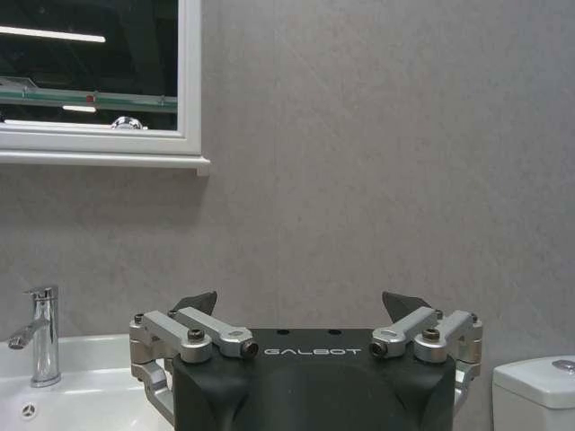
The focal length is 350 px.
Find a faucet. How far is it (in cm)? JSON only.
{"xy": [40, 329], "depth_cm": 67.5}
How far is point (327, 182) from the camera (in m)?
0.92
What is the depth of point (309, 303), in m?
0.89
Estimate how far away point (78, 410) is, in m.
0.64
